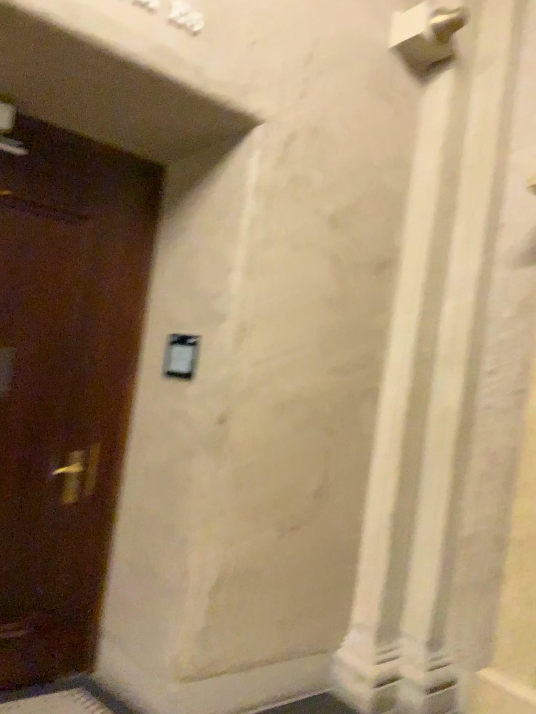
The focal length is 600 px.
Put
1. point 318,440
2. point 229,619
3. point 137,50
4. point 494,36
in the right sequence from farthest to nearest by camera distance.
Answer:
point 494,36 > point 318,440 > point 229,619 > point 137,50

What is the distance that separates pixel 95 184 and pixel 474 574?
270 cm

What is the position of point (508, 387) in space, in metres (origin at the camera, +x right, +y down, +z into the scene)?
(1.23, 0.17, 3.09)

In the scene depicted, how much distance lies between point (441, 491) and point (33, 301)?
2227 mm

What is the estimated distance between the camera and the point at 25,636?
2707mm

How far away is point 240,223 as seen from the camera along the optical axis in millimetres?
2664

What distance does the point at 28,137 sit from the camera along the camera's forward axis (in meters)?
2.61

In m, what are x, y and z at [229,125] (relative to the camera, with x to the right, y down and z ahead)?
(-0.18, -1.02, 2.67)

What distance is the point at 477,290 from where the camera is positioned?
3203 mm

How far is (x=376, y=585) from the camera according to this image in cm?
313

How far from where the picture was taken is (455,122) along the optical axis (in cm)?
329

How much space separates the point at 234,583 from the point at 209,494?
0.46 m

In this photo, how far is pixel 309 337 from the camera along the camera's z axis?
9.64 ft

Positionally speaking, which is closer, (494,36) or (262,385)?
(262,385)

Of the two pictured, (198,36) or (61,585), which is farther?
(61,585)

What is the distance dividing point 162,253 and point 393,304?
4.05ft

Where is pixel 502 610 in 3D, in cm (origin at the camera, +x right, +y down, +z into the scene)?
(107, 117, 274)

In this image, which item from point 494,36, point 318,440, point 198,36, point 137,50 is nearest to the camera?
point 137,50

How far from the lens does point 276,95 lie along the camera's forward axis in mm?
2719

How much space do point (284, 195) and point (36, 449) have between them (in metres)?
1.62

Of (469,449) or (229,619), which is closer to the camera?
(229,619)

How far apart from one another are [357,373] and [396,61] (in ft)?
5.53

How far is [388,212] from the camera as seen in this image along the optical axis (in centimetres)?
320
